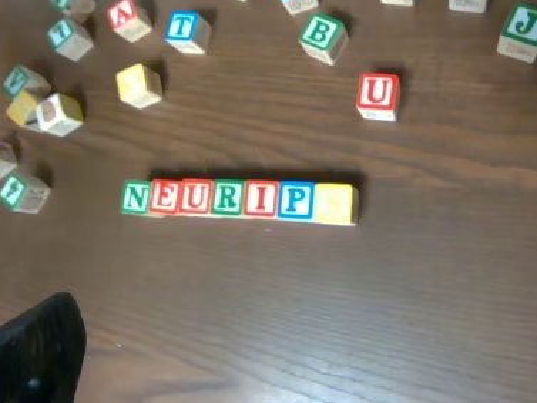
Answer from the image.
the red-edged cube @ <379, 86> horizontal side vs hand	right
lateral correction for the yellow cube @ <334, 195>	right
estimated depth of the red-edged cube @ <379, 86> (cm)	37
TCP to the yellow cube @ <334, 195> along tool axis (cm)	24
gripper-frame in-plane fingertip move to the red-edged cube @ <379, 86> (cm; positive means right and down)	6, 4
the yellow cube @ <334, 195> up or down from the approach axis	down
